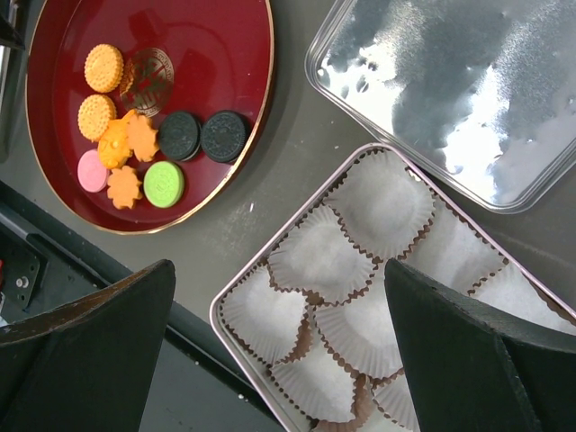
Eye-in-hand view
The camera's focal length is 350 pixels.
> Would a small move of the gripper to the camera's right take it farther from the black sandwich cookie at (178, 132)?
yes
> Looking at this photo directly, which side of the picture is the black sandwich cookie at (178, 132) on, right or left?
left
